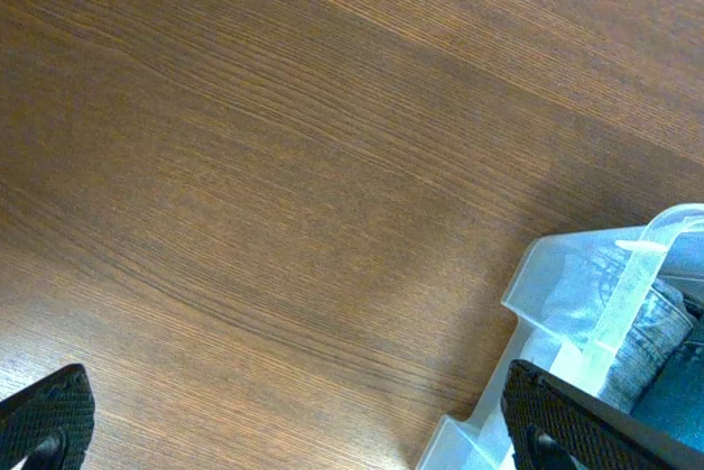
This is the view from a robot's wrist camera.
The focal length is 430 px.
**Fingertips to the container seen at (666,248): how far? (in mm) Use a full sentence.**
The container seen at (666,248) is located 221 mm from the end effector's fingertips.

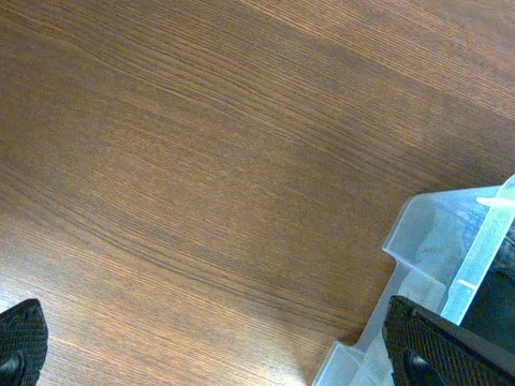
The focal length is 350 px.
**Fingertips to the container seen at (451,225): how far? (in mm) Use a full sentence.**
The container seen at (451,225) is located 271 mm from the end effector's fingertips.

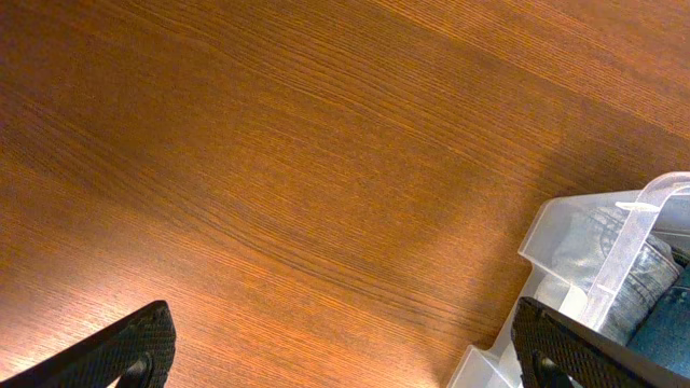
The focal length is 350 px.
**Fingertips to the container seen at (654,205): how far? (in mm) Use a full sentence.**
The container seen at (654,205) is located 223 mm from the end effector's fingertips.

